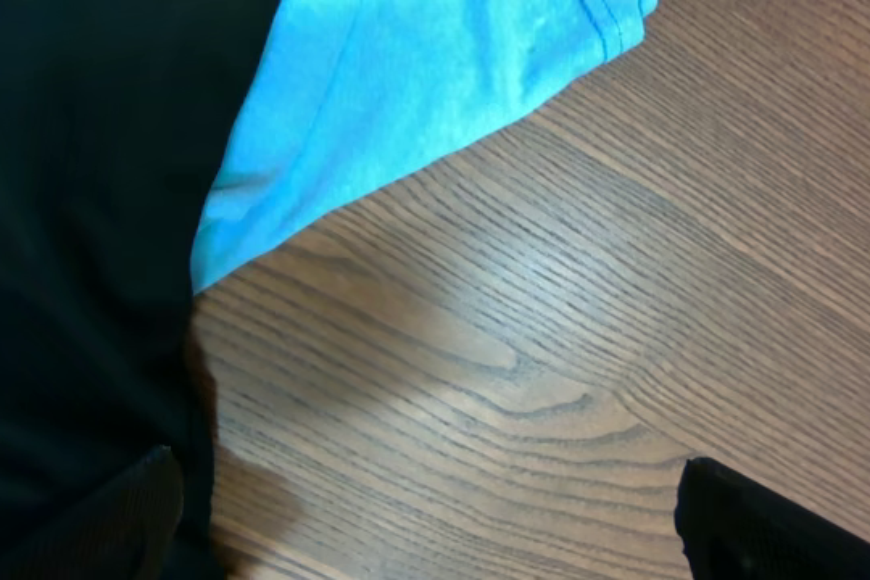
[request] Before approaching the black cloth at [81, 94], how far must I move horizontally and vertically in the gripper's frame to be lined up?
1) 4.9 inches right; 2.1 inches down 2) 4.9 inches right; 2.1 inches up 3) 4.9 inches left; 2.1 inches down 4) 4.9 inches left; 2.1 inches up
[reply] 4)
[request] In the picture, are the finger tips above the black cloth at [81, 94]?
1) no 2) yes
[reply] 1)
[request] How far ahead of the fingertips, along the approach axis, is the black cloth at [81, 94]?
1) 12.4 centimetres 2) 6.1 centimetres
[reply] 1)
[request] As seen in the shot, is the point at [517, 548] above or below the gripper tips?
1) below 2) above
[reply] 1)
